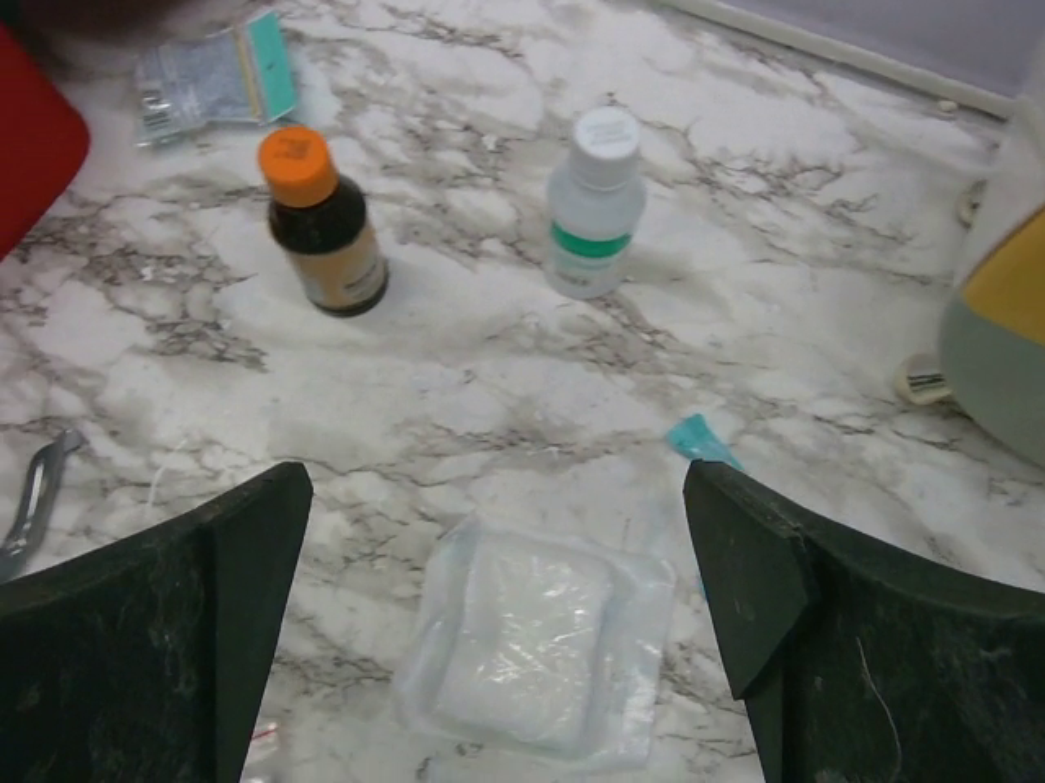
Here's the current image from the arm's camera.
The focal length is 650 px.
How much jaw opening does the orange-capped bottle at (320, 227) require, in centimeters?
About 4.3 centimeters
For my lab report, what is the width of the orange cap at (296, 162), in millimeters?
About 26 millimeters
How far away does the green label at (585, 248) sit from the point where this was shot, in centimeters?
About 30.2 centimeters
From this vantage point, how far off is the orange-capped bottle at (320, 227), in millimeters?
About 272 millimeters
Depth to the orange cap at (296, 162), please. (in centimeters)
About 25.2 centimeters
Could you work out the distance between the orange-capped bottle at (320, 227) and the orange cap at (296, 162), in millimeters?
About 29 millimeters
